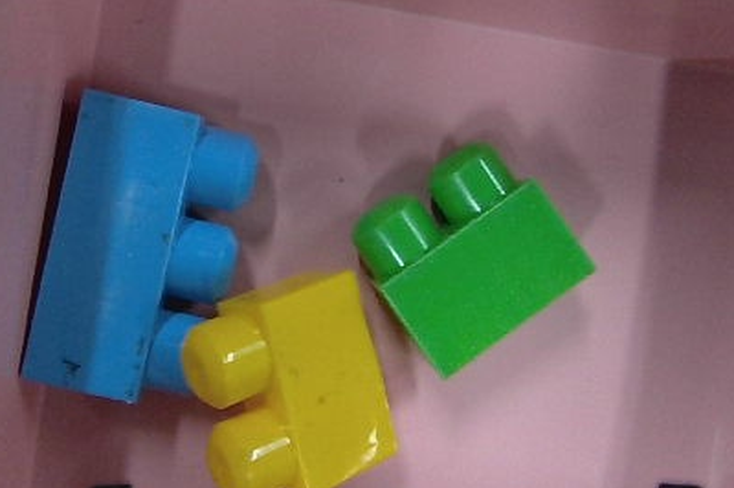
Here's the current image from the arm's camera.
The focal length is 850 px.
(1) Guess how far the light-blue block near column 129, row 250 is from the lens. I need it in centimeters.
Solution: 27.1 centimeters
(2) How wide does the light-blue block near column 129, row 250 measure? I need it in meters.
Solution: 0.059 meters
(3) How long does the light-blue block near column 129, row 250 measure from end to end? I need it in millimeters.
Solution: 94 millimeters
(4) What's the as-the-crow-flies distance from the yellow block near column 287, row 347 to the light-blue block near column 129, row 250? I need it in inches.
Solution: 2.3 inches
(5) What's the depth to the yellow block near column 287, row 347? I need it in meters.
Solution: 0.265 meters
